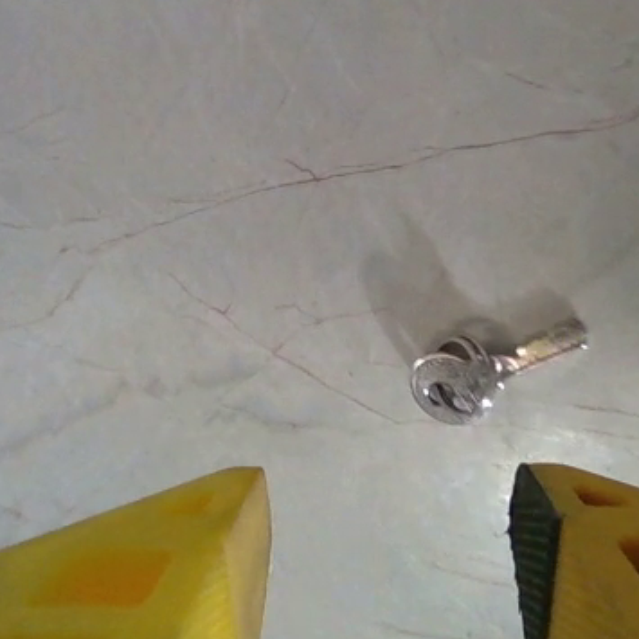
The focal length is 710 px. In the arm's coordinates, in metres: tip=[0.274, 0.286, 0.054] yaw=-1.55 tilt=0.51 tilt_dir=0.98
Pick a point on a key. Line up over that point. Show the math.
Key: at (490, 369)
Going straight down, the gripper lands at: (486, 391)
Offset right in the image ≈ 0.001 m
Offset up in the image ≈ 0.004 m
Image right, in the arm's axes = (cos(yaw), sin(yaw)) = (cos(-1.55), sin(-1.55)) = (0.021, -1.000)
Image up, in the arm's axes = (-sin(yaw), cos(yaw)) = (1.000, 0.021)
Move = offset right · image right + offset up · image up = 0.001 · (0.021, -1.000) + 0.004 · (1.000, 0.021) = (0.004, -0.001) m
Target = tip + move = (0.274, 0.286) + (0.004, -0.001) = (0.278, 0.285) m
Length of the move = √(0.004² + (-0.001)²) = 0.004 m
Lined up before the move (within 0.02 m)? 0.004 < 0.02, so yes
